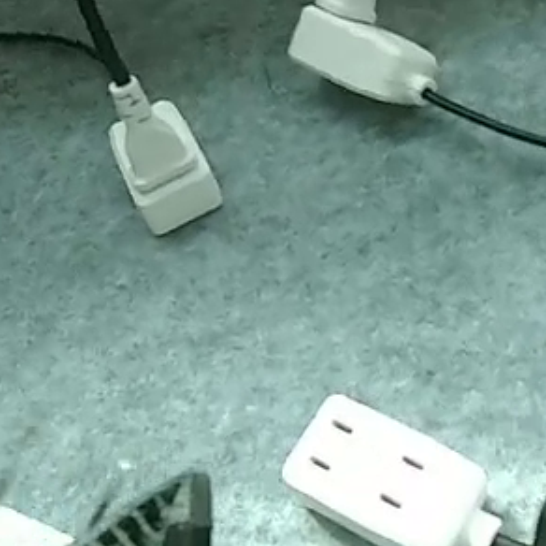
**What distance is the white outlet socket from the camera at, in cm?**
21.7

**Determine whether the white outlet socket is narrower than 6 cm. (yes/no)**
yes

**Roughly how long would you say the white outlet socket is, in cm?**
5.6

